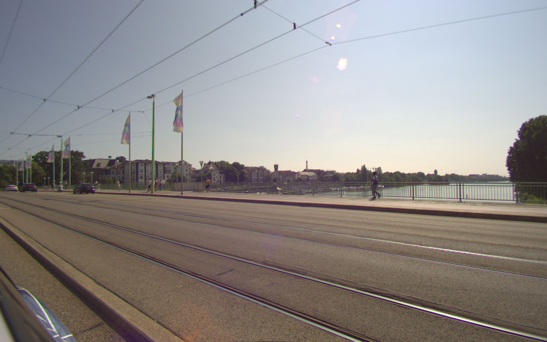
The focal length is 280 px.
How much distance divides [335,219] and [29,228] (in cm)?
981

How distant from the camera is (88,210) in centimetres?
1395

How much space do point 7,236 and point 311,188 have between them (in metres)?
18.5

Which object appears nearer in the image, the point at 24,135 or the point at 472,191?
the point at 472,191

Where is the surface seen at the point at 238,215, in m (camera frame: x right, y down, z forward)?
(-1.32, 1.90, 12.31)

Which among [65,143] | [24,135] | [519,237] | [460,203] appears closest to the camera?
[519,237]

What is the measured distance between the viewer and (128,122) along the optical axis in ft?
117

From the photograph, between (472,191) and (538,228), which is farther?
(472,191)

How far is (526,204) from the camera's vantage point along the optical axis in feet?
45.3

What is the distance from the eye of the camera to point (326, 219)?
10814mm

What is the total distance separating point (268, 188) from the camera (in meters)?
26.1

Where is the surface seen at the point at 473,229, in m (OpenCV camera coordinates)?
(6.01, 1.71, 8.36)

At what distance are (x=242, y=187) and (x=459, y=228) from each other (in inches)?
852

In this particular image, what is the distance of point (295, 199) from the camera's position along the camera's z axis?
20345 millimetres

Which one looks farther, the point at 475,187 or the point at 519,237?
the point at 475,187

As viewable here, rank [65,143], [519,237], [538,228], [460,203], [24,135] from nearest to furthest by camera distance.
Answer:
[519,237] < [538,228] < [460,203] < [24,135] < [65,143]

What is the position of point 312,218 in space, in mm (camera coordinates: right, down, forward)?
(1697, 1828, 11008)

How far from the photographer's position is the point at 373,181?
18.8 m

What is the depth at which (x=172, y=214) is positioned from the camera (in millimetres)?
11654

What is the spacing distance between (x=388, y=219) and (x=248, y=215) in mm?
5617

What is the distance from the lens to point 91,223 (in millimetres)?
9442

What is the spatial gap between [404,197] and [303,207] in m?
6.84

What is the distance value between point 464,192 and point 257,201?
12.4 m
